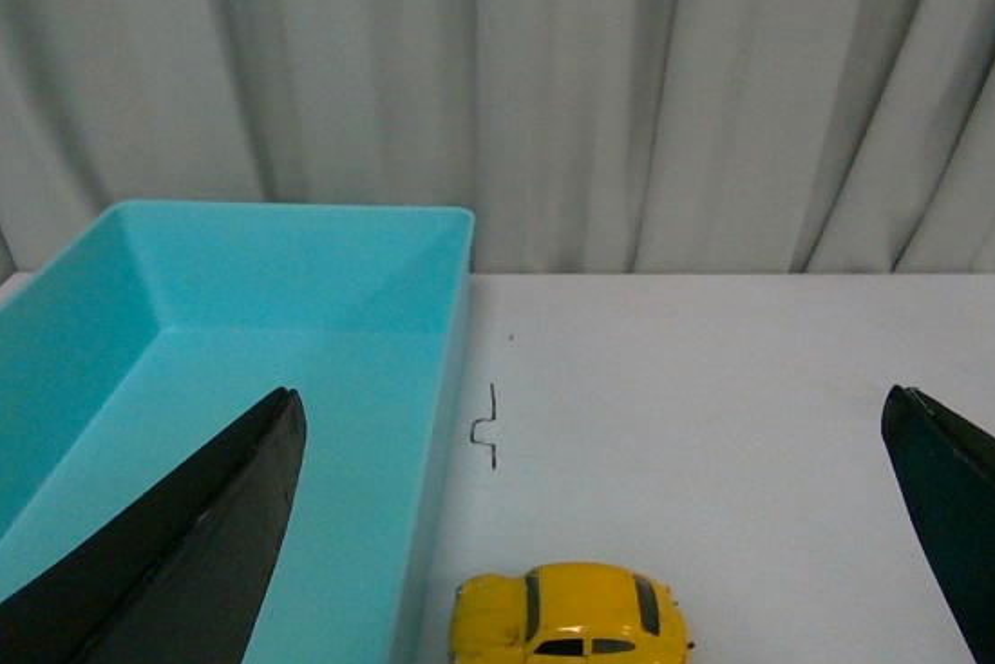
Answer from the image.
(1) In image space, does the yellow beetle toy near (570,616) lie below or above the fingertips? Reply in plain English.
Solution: The yellow beetle toy near (570,616) appears below the fingertips in the frame.
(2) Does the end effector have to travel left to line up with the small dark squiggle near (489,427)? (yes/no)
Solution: Yes.
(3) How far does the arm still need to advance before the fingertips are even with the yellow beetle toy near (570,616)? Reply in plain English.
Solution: To be level with the yellow beetle toy near (570,616), the gripper must still advance 10.3 centimeters.
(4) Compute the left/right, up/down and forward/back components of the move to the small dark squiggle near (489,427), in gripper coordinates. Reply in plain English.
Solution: Measured from the fingertips in the gripper frame, the small dark squiggle near (489,427) lies 2.6 centimeters to the left, 25.2 centimeters down and 25.1 centimeters forward.
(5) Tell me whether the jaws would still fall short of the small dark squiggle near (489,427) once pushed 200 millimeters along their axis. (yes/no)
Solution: Yes.
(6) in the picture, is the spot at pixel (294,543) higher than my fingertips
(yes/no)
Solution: No.
